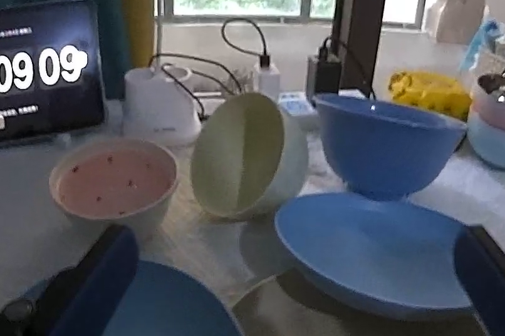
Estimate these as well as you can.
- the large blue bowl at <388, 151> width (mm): 127
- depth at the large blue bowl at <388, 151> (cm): 34.3
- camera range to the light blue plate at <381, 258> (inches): 12.8
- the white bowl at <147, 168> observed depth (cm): 36.0
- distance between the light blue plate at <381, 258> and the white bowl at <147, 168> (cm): 23.9
